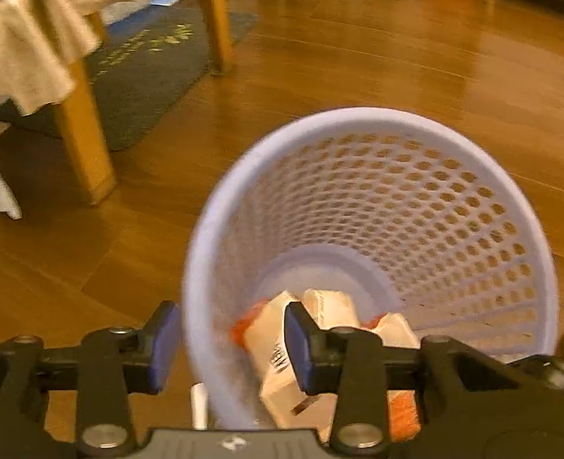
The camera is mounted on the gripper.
The camera is separated from the brown wooden floor @ 361,38 by 35.8 inches.
Of the spot at pixel 192,42 and the spot at pixel 118,218, the one sitting further away is the spot at pixel 192,42.
The spot at pixel 526,117 appears at a camera distance of 28.6 inches.
The camera sees the spot at pixel 300,46 at a depth of 34.3 inches.
The spot at pixel 75,111 is at a depth of 18.3 inches.
The spot at pixel 155,222 lies at roughly 21.7 inches from the camera.
